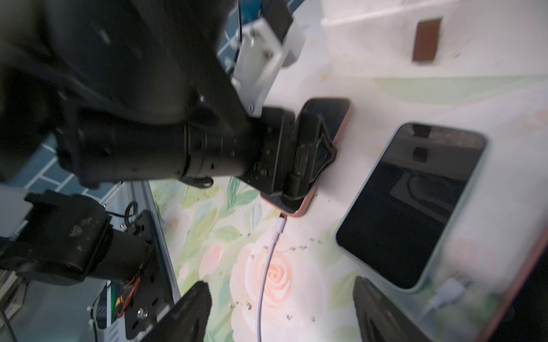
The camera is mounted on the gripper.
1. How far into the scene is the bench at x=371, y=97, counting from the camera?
~10.2 inches
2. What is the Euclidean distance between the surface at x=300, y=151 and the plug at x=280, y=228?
~4.1 inches
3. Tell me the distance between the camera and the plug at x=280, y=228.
~9.0 inches
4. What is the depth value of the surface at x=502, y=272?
~5.2 inches
